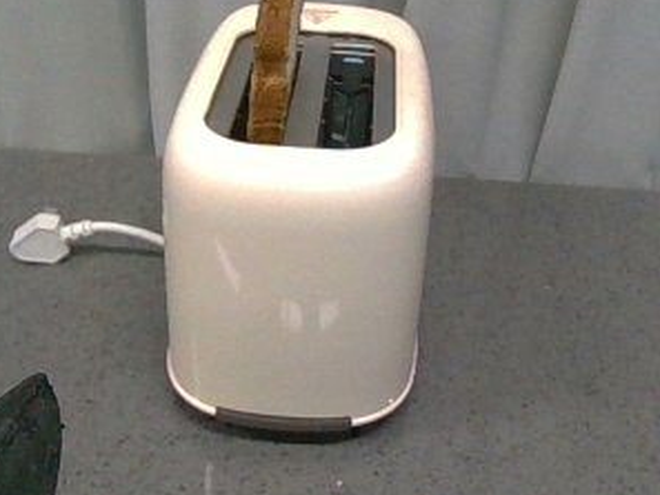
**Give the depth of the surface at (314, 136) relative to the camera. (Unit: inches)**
16.1

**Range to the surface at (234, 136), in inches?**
16.2

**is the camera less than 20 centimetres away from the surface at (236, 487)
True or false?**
False

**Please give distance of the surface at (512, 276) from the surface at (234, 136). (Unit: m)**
0.264

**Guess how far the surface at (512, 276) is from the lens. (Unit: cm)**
60.3

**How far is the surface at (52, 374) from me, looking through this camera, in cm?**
49.7

